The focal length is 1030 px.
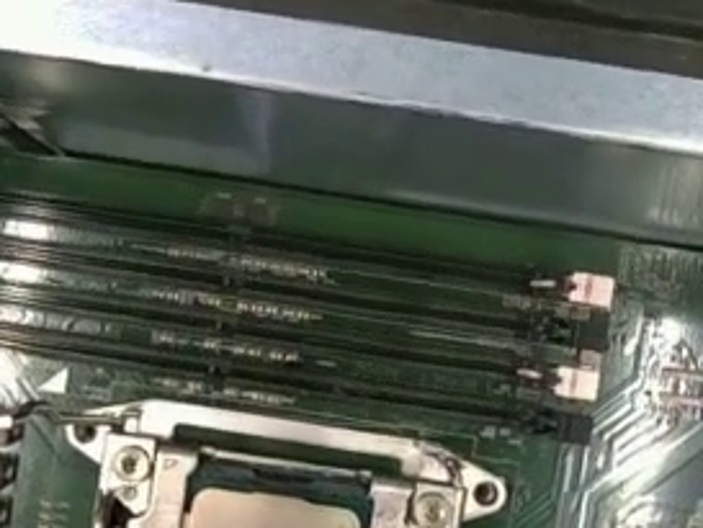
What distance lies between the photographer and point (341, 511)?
0.23m

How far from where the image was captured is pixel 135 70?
9.2cm

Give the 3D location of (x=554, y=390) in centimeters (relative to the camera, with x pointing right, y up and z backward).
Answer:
(4.4, -2.8, -22.8)

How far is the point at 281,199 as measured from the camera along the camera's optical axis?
23.9cm

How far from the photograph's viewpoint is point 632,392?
24.5cm

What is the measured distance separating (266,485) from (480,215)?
79 millimetres

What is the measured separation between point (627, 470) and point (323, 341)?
3.06 inches

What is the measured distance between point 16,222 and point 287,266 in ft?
0.21

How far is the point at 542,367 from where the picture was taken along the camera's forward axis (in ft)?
0.77

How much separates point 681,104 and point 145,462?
168 millimetres

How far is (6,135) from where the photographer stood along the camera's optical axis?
0.759 feet

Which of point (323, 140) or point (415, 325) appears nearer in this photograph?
point (323, 140)

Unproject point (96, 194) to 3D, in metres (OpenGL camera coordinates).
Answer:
(-0.060, 0.016, -0.237)

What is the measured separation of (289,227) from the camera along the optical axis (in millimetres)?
239

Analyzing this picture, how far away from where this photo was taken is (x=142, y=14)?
90 millimetres

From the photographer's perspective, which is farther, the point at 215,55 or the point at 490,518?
the point at 490,518

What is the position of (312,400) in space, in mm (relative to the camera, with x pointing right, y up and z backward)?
(-9, -32, -238)

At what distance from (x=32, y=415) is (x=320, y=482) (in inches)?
2.75

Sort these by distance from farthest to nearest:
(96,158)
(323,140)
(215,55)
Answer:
(96,158), (323,140), (215,55)

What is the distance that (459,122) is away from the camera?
9.5cm

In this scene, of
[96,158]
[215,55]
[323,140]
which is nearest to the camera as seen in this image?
[215,55]

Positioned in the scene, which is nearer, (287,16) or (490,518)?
(287,16)
